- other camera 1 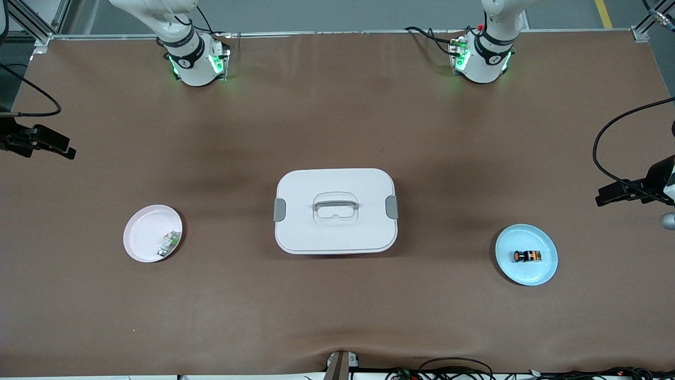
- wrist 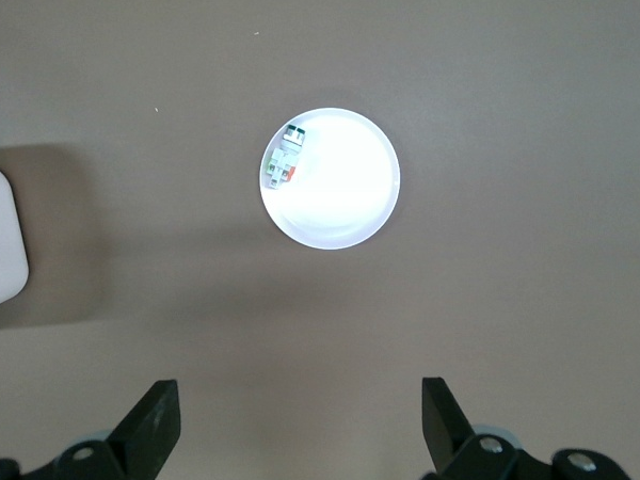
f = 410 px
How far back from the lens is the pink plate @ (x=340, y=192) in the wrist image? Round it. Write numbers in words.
Fifty-six centimetres.
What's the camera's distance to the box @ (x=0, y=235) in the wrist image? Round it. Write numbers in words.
Fifty-four centimetres.
